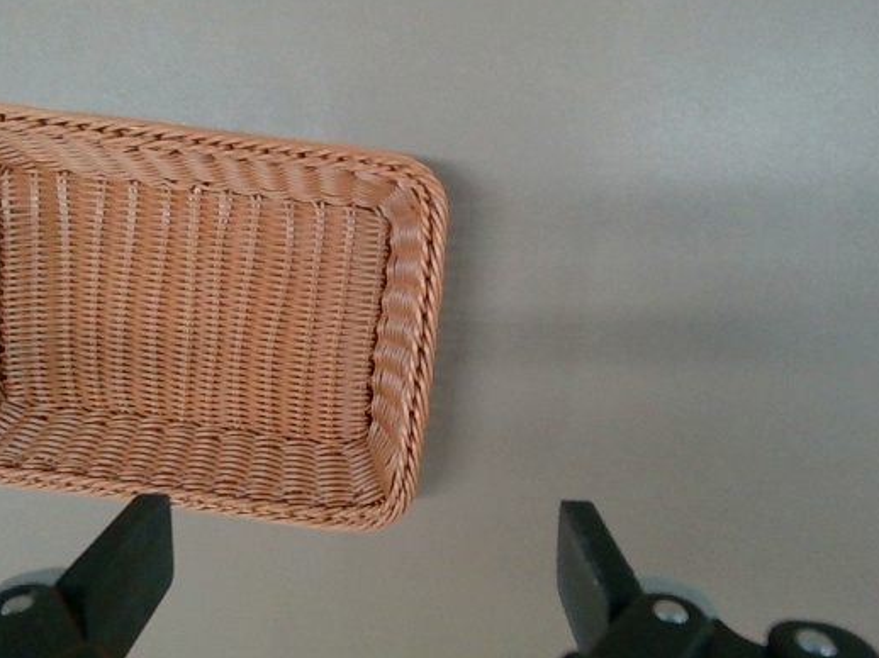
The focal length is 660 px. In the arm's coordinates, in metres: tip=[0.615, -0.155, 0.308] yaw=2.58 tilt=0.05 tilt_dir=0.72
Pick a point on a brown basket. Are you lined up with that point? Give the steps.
Brown basket: pixel (139, 306)
Where the gripper would land: (398, 326)
Gap right in the picture ≈ -0.184 m
Gap up in the picture ≈ 0.012 m
Picture right, in the arm's axes = (cos(yaw), sin(yaw)) = (cos(2.58), sin(2.58)) = (-0.846, 0.533)
Picture up, in the arm's axes = (-sin(yaw), cos(yaw)) = (-0.533, -0.846)
Move = gap right × picture right + gap up × picture up = -0.184 × (-0.846, 0.533) + 0.012 × (-0.533, -0.846) = (0.149, -0.108) m
Target = tip + move = (0.615, -0.155) + (0.149, -0.108) = (0.764, -0.263) m
Distance to move = √(0.149² + (-0.108)²) = 0.184 m
Lined up (within 0.02 m)? 0.184 ≥ 0.02, so no
